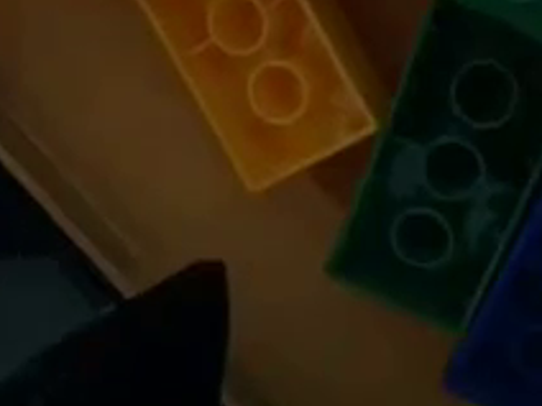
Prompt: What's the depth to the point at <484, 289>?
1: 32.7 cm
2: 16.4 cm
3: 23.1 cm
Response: 2

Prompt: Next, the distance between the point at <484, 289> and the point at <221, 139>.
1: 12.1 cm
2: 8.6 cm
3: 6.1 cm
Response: 3

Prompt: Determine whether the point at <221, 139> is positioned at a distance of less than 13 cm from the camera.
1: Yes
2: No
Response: 2

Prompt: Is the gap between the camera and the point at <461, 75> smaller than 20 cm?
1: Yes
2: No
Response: 1

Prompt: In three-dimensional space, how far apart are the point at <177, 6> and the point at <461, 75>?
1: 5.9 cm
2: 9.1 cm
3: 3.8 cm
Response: 1

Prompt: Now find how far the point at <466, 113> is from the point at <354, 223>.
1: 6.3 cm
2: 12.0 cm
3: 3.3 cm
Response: 3

